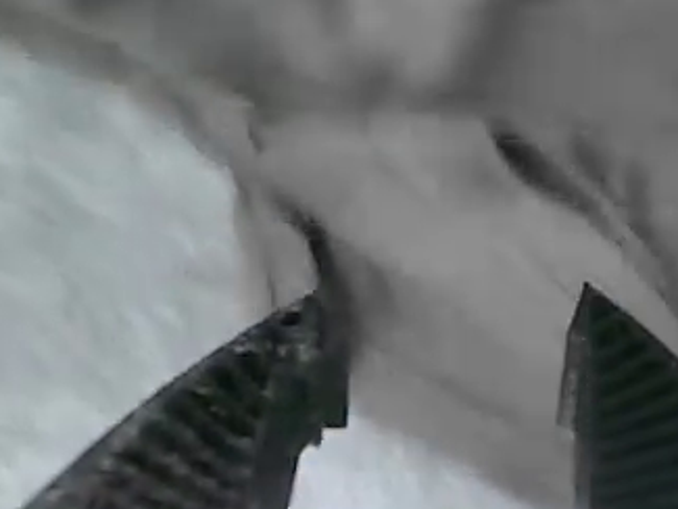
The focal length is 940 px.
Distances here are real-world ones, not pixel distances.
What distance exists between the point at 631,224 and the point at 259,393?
87 millimetres

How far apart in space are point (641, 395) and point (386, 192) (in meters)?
0.068

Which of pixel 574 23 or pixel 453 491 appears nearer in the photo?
pixel 574 23

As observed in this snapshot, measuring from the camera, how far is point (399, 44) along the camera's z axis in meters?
0.159

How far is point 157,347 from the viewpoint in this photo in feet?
0.667

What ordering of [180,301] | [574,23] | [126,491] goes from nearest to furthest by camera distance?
1. [126,491]
2. [574,23]
3. [180,301]

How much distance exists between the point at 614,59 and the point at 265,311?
8.5 centimetres

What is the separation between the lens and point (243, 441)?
10.5cm

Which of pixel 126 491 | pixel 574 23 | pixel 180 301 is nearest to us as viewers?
pixel 126 491

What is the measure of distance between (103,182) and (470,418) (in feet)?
0.297

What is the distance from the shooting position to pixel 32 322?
202 mm

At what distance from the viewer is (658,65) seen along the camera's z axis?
0.158 metres

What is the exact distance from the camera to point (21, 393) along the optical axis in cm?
21.4

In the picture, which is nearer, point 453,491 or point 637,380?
point 637,380

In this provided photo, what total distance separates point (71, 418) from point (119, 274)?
0.043 metres

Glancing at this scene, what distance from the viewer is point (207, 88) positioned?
0.549 feet

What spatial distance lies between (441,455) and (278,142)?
0.085 metres

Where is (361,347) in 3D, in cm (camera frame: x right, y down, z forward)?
(0.5, 1.8, 19.0)

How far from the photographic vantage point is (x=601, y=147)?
0.167 metres

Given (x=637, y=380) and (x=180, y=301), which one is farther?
(x=180, y=301)

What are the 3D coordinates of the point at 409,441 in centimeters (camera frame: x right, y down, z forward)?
(1.6, 4.1, 21.2)

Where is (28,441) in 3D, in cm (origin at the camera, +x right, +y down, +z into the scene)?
(-6.9, 4.2, 22.3)

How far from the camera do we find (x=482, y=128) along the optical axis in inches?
6.53
